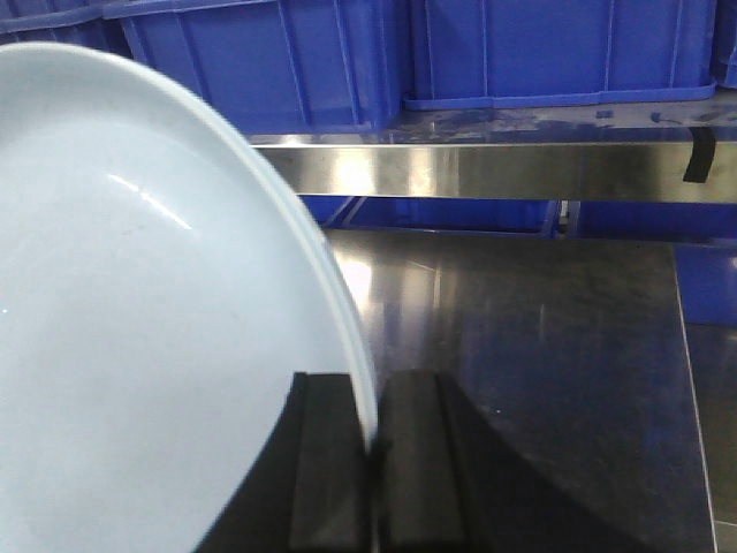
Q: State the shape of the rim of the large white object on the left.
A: curved and rounded
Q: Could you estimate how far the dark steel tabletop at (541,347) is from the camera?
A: About 17.8 inches
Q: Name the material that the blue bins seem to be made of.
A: plastic
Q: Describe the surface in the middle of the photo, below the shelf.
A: a dark, shiny metal tabletop
